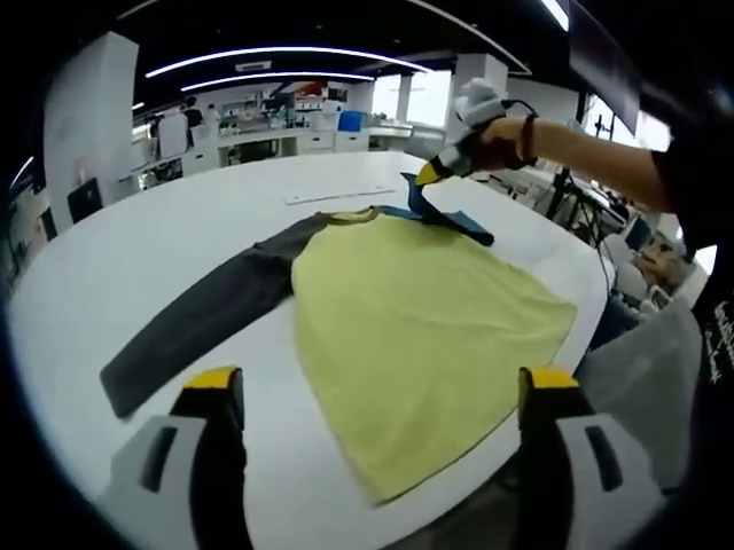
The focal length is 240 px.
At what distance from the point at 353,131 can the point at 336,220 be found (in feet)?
8.21

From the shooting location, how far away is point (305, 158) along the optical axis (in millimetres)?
941

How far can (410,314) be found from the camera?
277 mm

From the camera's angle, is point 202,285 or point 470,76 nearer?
point 202,285

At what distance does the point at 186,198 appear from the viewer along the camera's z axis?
0.55 metres

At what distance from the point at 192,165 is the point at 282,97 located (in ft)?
14.76

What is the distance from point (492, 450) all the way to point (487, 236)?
0.40 meters

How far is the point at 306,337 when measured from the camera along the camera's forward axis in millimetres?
235

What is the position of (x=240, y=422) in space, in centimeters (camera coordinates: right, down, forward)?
(-5.7, 6.2, 7.3)

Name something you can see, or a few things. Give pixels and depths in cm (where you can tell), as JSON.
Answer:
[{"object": "blue sleeve", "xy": [431, 212], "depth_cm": 44.1}, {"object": "thin pale strip", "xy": [342, 196], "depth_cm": 57.8}, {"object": "white table", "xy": [138, 262]}, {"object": "yellow shirt", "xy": [423, 332], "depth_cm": 25.6}]

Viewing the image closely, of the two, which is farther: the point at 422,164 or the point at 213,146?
the point at 213,146

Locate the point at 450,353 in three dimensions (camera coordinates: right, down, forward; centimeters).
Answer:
(7.6, 8.6, 23.6)

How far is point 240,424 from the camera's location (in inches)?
2.82

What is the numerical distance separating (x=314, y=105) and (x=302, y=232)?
21.136 ft

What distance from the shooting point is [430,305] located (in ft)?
0.96

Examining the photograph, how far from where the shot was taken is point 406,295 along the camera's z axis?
30.3 centimetres

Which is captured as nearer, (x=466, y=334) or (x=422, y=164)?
(x=466, y=334)

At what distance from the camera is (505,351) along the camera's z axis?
23.8cm
